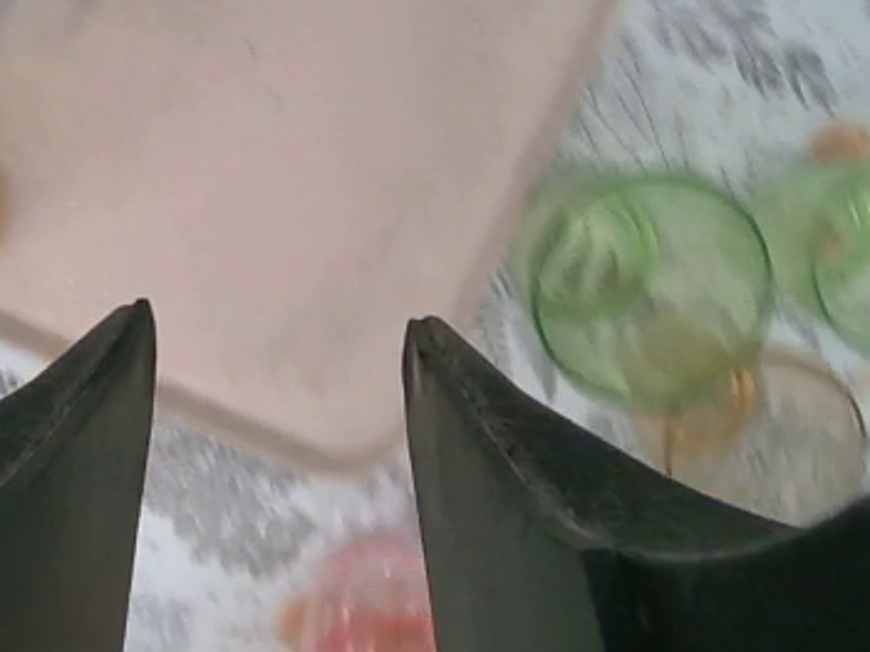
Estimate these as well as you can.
Prompt: How much does the wrist need to advance for the fingertips to be even with the tray @ 311,63? Report lengths in centimetres. Answer in JSON.
Response: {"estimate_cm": 23.0}

Prompt: Is the tray @ 311,63 left or right of the gripper, and by how much? Report lengths in centimetres. Answer in JSON. Use signs: + is left.
Response: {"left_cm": -0.9}

